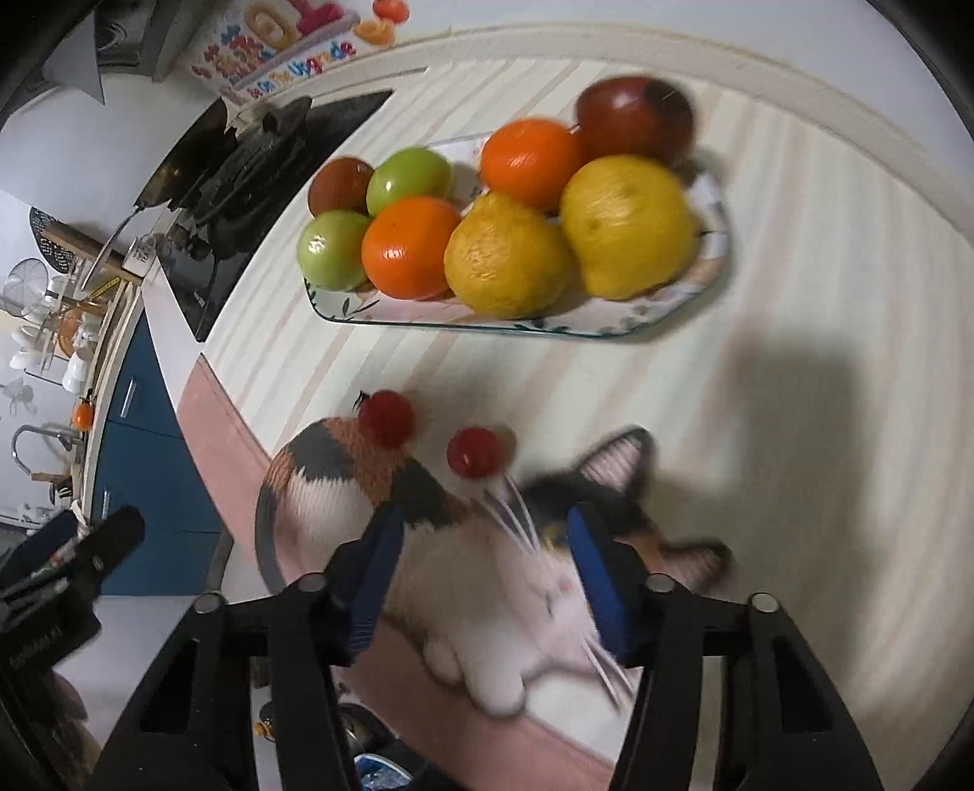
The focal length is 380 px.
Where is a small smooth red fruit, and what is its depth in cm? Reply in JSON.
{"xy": [387, 418], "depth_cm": 19.3}
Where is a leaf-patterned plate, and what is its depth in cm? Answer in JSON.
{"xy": [583, 317], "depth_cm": 17.1}
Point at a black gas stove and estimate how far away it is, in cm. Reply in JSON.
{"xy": [251, 182], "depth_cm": 34.8}
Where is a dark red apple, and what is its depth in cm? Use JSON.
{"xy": [637, 114], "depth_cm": 11.9}
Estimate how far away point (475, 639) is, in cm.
17.0
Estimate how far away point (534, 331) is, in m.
0.167
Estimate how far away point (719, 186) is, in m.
0.174
